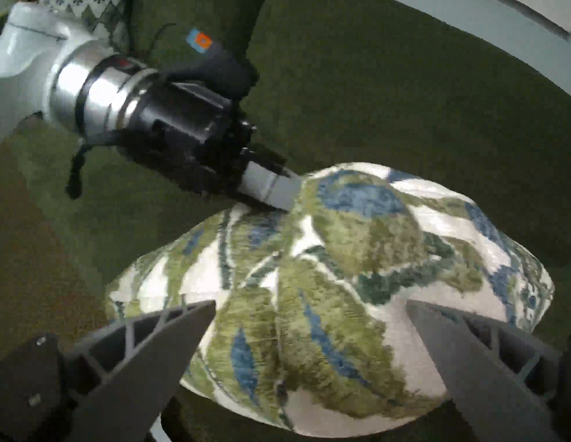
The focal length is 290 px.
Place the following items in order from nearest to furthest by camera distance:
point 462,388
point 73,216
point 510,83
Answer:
point 462,388, point 510,83, point 73,216

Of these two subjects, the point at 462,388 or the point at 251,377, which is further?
the point at 251,377

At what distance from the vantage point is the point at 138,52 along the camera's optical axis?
40.52 inches

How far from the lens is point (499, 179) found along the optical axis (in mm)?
492

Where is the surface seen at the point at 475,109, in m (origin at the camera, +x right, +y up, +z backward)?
(0.366, 0.221, -0.493)

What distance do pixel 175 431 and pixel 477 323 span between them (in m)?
1.00

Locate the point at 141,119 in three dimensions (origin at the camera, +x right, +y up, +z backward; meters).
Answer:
(-0.099, 0.070, -0.191)

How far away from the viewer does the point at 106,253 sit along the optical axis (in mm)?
546

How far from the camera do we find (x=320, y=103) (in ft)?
2.22

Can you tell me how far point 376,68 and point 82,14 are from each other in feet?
3.48

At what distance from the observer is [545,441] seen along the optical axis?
0.04m

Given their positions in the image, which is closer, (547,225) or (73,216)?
(547,225)

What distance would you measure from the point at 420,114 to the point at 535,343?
0.60 m

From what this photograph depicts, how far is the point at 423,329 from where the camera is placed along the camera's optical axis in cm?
9.3

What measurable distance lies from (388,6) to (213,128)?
0.62 meters

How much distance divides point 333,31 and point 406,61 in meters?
0.19

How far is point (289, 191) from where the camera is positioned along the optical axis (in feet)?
0.72

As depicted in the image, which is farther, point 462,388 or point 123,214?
point 123,214

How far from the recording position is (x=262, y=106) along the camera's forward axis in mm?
792

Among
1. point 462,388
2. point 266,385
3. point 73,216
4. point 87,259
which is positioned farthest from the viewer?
point 73,216

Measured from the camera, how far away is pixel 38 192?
65.1 cm

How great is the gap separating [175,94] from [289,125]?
584 millimetres

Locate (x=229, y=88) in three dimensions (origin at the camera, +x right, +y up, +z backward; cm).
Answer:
(-4.2, 9.7, -20.5)
